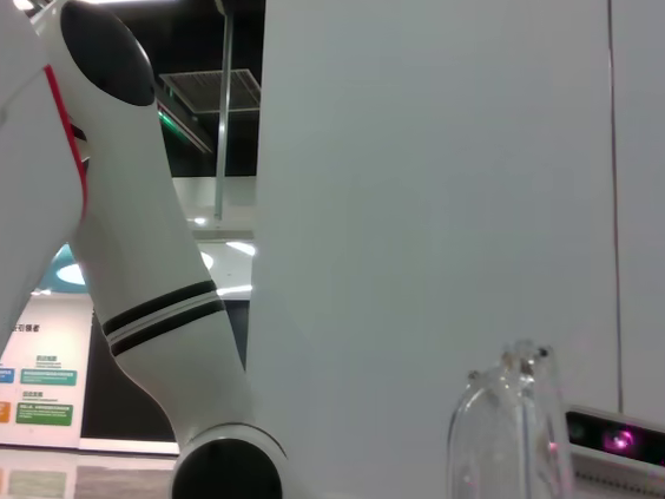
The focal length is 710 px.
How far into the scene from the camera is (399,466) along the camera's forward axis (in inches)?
28.46

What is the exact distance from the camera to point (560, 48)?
772 millimetres

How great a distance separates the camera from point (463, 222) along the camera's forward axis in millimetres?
754

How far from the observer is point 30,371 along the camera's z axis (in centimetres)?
627.6

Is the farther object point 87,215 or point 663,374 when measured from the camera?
point 663,374

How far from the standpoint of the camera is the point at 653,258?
2.330ft

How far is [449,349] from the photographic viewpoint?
28.81 inches

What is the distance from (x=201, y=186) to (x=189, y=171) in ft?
0.523

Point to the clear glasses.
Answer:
(512, 457)

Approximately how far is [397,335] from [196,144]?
4521mm

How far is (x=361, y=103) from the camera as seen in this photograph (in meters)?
0.803

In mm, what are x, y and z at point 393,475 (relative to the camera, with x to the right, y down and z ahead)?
(61, 229, 723)

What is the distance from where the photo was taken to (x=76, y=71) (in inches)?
14.65

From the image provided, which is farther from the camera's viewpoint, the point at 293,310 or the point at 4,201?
the point at 293,310

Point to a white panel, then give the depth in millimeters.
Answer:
(442, 174), 769 millimeters

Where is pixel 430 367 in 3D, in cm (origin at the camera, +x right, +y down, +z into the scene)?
(10.1, 12.1, 73.2)

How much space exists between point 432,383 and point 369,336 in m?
0.080

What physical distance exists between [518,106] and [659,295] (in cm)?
24.0

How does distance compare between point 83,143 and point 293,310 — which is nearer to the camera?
point 83,143
